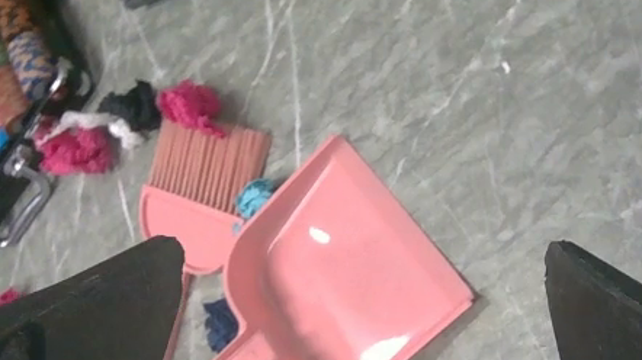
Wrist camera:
Input: How far away along the pointing direction is the pink dustpan located at (347,291) from the gripper fingertips?
Output: 11.9 cm
Input: Which way is the pink dustpan located at (347,291) from the gripper, left or right?
Output: left
